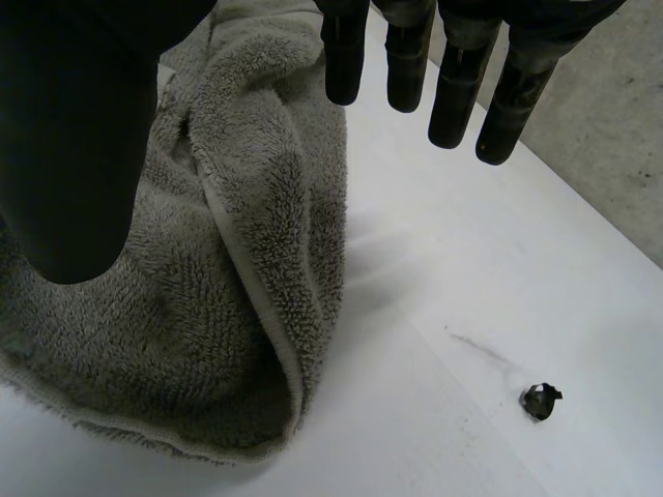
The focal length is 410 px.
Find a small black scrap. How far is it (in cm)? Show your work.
Position in the image: (539, 398)
Edge pixels: (528, 414), (549, 384)
Size in pixels = sqrt((549 - 528)^2 + (414 - 384)^2) = 37 px
Actual size ≈ 2.2 cm
Depth = focal length * actual size / size in pixels = 410 * 2.2 / 37 = 24.4 cm
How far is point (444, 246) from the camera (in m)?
0.30
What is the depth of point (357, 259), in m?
0.24
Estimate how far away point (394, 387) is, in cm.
19.3
